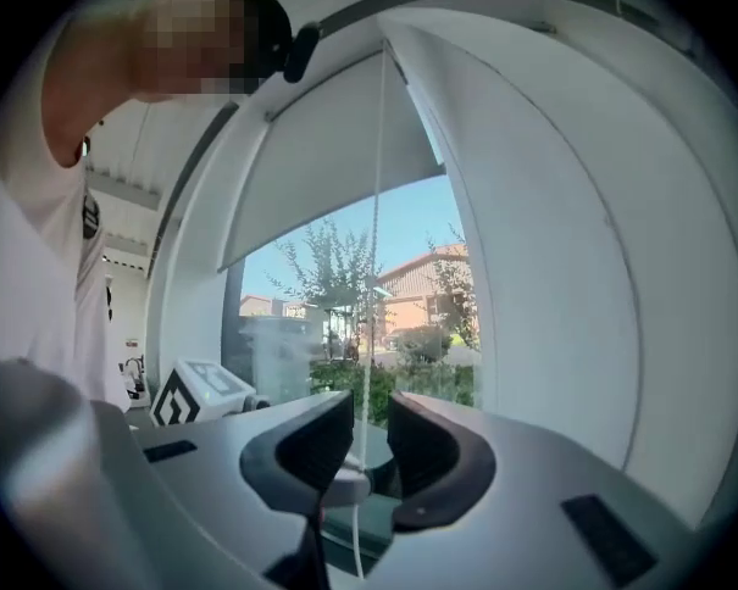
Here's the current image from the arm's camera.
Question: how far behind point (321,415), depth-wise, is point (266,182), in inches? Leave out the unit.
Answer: 18.5

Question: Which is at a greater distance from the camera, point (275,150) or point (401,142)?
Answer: point (275,150)

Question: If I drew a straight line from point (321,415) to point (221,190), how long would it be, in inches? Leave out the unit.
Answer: 36.2

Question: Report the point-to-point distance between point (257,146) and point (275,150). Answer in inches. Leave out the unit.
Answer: 12.0

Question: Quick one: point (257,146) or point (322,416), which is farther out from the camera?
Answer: point (257,146)

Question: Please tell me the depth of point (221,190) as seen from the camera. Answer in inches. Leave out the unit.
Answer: 23.2

